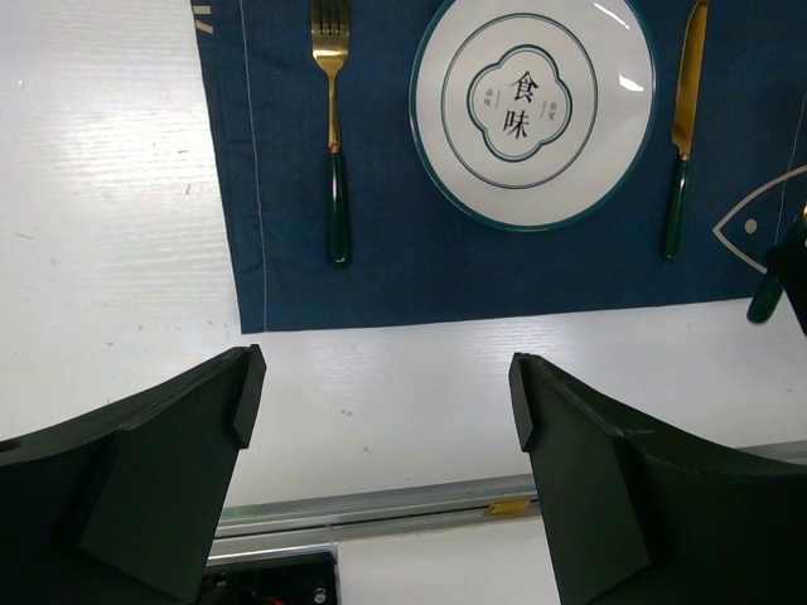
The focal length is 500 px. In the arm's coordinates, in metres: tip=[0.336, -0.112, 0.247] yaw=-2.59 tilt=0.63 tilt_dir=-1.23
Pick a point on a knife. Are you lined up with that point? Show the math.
Knife: pixel (696, 28)
Spot straight below the gripper: (349, 247)
Gap right in the picture ≈ 0.255 m
Gap up in the picture ≈ 0.158 m
Picture right, in the arm's axes = (cos(yaw), sin(yaw)) = (cos(-2.59), sin(-2.59)) = (-0.852, -0.524)
Picture up, in the arm's axes = (-sin(yaw), cos(yaw)) = (0.524, -0.852)
Move = gap right · picture right + gap up · picture up = 0.255 · (-0.852, -0.524) + 0.158 · (0.524, -0.852) = (-0.134, -0.268) m
Target = tip + move = (0.336, -0.112) + (-0.134, -0.268) = (0.202, -0.380) m
Length of the move = √((-0.134)² + (-0.268)²) = 0.300 m
Lined up (within 0.02 m)? 0.300 ≥ 0.02, so no
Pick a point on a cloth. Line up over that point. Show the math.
Cloth: pixel (426, 265)
Spot straight below the gripper: (349, 247)
Gap right in the picture ≈ 0.060 m
Gap up in the picture ≈ -0.016 m
Picture right, in the arm's axes = (cos(yaw), sin(yaw)) = (cos(-2.59), sin(-2.59)) = (-0.852, -0.524)
Picture up, in the arm's axes = (-sin(yaw), cos(yaw)) = (0.524, -0.852)
Move = gap right · picture right + gap up · picture up = 0.060 · (-0.852, -0.524) + (-0.016) · (0.524, -0.852) = (-0.060, -0.018) m
Target = tip + move = (0.336, -0.112) + (-0.060, -0.018) = (0.276, -0.130) m
Length of the move = √((-0.060)² + (-0.018)²) = 0.063 m
Lined up before moving (within 0.02 m)? 0.063 ≥ 0.02, so no
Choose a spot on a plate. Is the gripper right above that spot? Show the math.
Plate: pixel (534, 91)
Spot straight below the gripper: (349, 247)
Gap right in the picture ≈ 0.133 m
Gap up in the picture ≈ 0.111 m
Picture right, in the arm's axes = (cos(yaw), sin(yaw)) = (cos(-2.59), sin(-2.59)) = (-0.852, -0.524)
Picture up, in the arm's axes = (-sin(yaw), cos(yaw)) = (0.524, -0.852)
Move = gap right · picture right + gap up · picture up = 0.133 · (-0.852, -0.524) + 0.111 · (0.524, -0.852) = (-0.055, -0.164) m
Target = tip + move = (0.336, -0.112) + (-0.055, -0.164) = (0.281, -0.276) m
Length of the move = √((-0.055)² + (-0.164)²) = 0.173 m
Lined up (within 0.02 m)? 0.173 ≥ 0.02, so no
